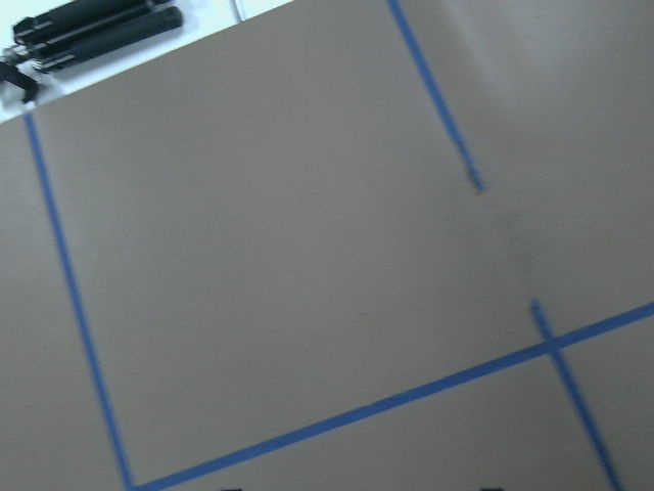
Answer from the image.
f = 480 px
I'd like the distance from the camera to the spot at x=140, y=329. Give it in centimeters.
46.1 centimeters
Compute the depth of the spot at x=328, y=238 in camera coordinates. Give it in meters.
0.449 meters
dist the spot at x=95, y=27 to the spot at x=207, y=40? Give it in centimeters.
19.1 centimeters
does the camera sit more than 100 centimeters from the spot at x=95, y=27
no
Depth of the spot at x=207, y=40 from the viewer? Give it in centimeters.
49.7 centimeters
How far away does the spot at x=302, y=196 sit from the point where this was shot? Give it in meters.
0.458 meters
